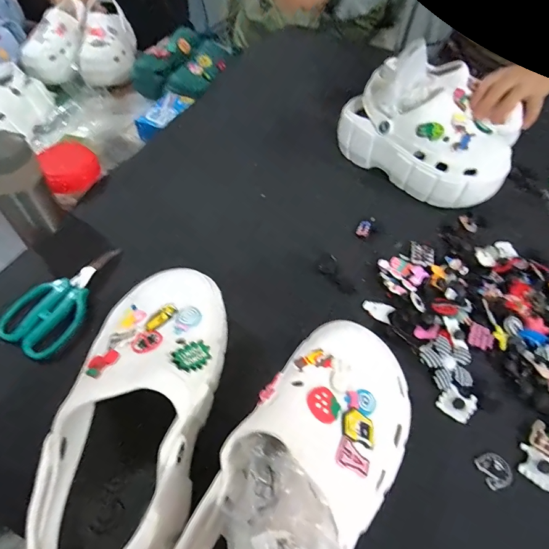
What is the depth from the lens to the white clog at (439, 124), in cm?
50.2
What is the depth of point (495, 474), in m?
0.313
